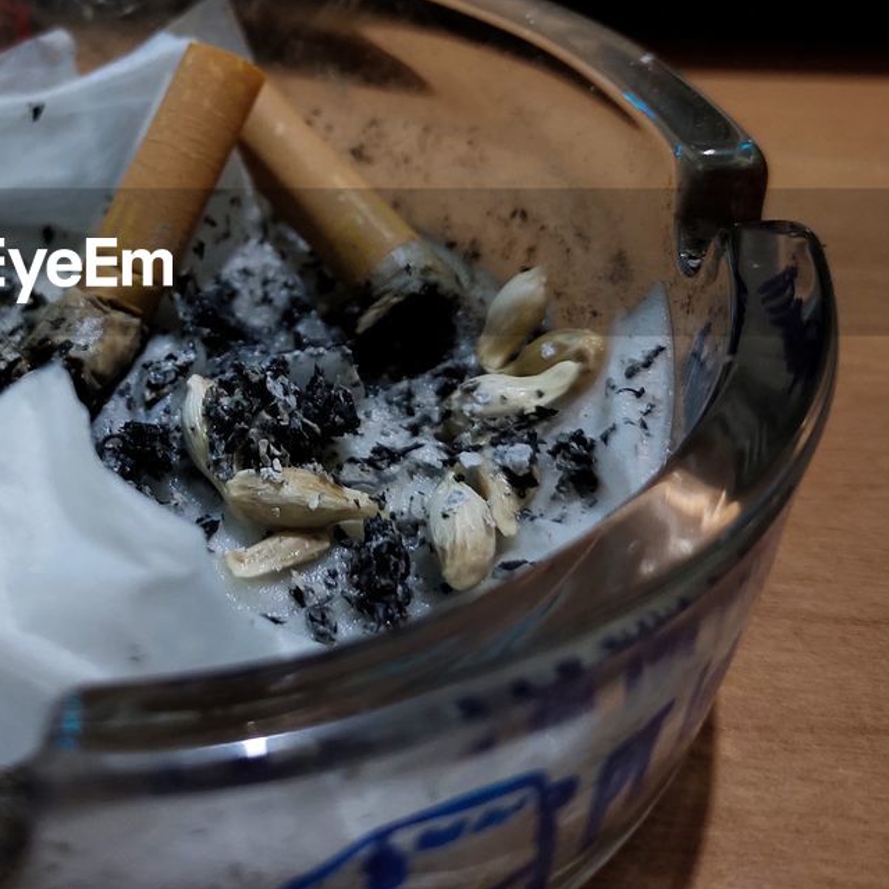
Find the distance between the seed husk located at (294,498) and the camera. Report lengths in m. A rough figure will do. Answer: Depth: 0.13 m.
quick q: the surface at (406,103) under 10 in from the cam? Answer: Yes
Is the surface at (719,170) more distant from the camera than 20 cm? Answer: No
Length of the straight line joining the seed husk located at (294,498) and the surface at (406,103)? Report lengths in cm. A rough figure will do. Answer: Straight line: 5 cm.
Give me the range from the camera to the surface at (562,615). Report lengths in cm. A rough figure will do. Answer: I'd say 10 cm.
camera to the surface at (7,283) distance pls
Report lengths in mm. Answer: Looks like 164 mm.
